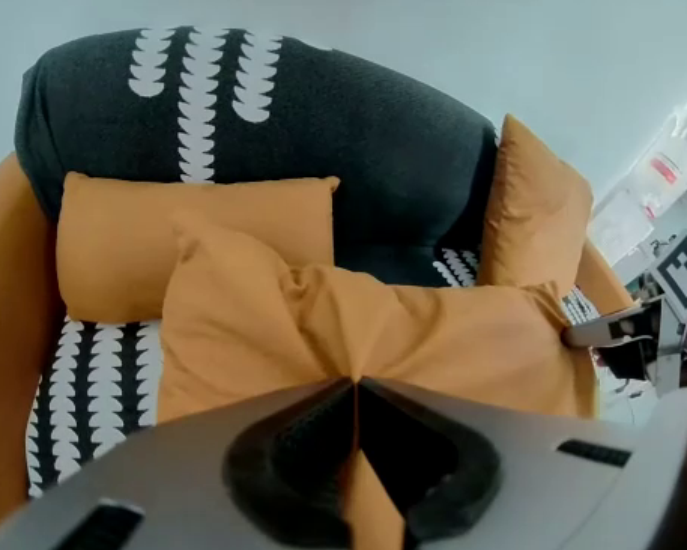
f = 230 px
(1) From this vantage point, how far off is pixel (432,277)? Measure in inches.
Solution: About 17.8 in from the camera.
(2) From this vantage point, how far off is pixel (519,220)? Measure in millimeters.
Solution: The depth is 336 mm.
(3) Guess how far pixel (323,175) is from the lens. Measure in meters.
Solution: 0.299 m, roughly.
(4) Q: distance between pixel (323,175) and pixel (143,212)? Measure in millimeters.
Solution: I get 228 mm.
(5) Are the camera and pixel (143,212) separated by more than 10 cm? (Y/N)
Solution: Y.
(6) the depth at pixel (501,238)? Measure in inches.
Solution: Estimated at 14.3 in.
